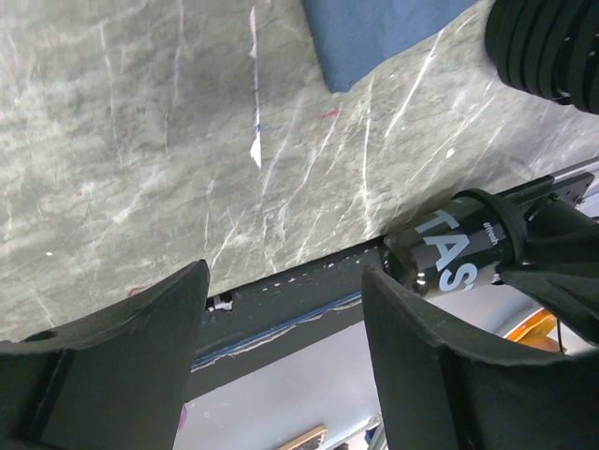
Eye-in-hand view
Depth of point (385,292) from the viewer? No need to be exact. 4 in from the camera.
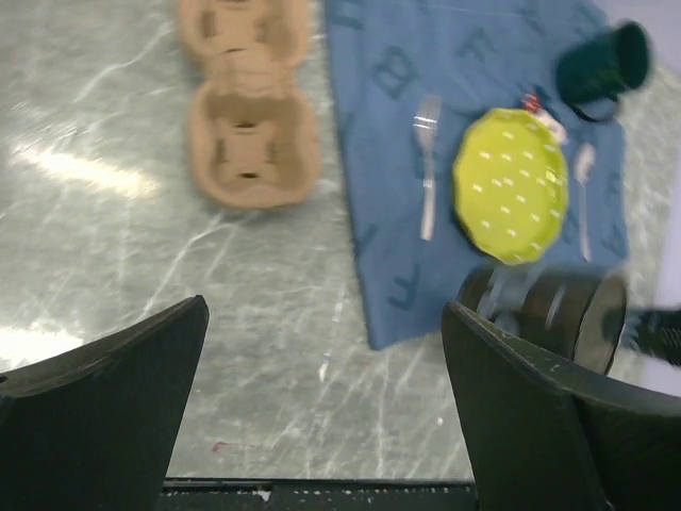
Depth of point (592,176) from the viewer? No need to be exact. 24 in from the camera.
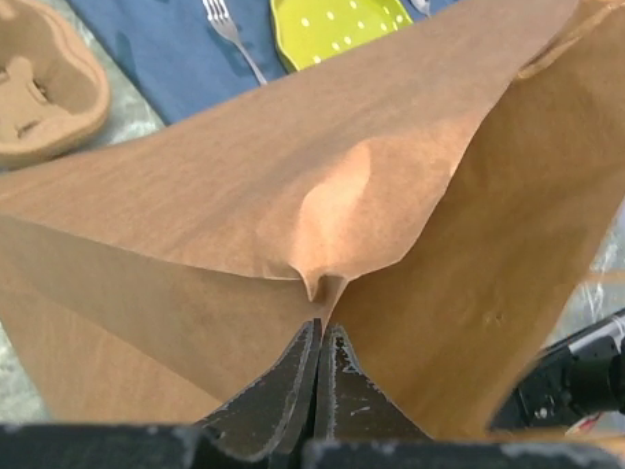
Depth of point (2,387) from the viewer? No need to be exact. 14 in from the camera.
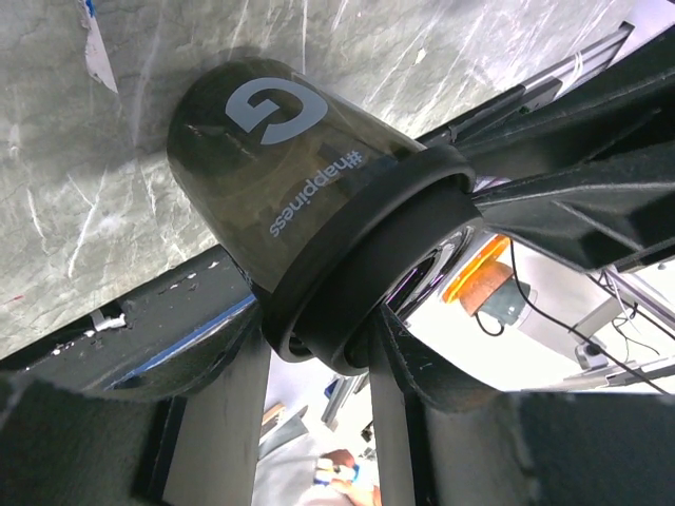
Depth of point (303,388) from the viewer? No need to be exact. 25 in from the camera.
